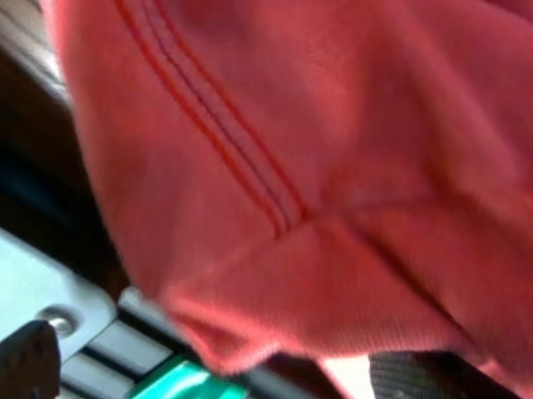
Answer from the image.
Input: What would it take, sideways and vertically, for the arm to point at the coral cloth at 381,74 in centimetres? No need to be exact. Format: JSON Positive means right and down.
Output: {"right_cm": 3, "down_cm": -5}
